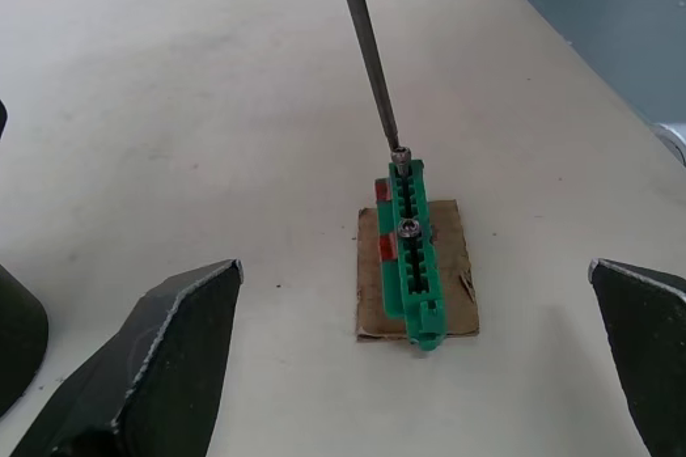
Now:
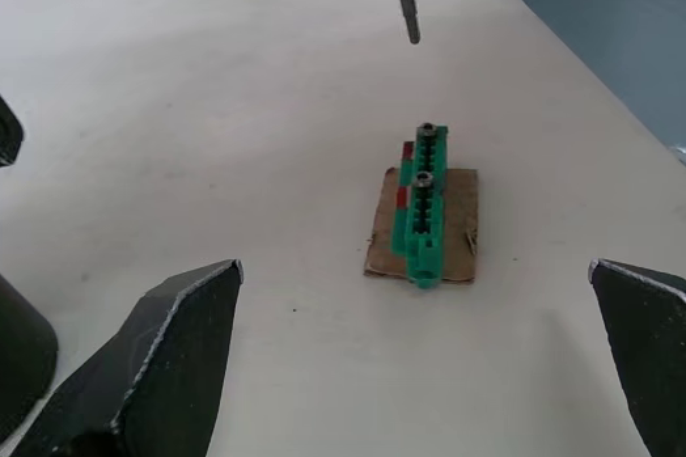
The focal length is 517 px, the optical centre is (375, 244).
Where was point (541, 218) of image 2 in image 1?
[519, 193]
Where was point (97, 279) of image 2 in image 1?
[86, 259]
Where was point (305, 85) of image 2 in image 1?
[289, 66]
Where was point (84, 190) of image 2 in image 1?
[70, 172]
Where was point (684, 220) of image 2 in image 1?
[657, 194]
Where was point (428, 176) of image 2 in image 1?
moved
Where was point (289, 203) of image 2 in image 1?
[274, 182]
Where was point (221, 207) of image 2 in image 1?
[207, 187]
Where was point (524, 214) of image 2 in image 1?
[503, 189]
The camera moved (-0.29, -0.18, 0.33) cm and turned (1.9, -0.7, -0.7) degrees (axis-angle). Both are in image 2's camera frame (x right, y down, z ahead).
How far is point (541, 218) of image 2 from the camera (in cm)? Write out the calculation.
In image 1: (519, 193)
Lens distortion: small
Corrected for the turn = (519, 193) rotated by (-1.9, 0.7, 0.7) degrees = (526, 212)
Shift in x = 526 - 541 = -15 px
Pixels from centre = 526 - 375 = 151 px
Depth = (focal length * move right - pixels from centre * move ahead) / shift = (517 * (-0.29) - 151 * 0.33) / (-15) = (-149.93 - 49.83) / (-15) = -199.76 / (-15) = 13.3 cm
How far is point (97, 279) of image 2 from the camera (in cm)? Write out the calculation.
In image 1: (86, 259)
Lens distortion: small
Corrected for the turn = (86, 259) rotated by (-1.9, 0.7, 0.7) degrees = (94, 273)
Shift in y = 273 - 279 = -6 px, too small to triangulate
Depth ~ 14.1 cm
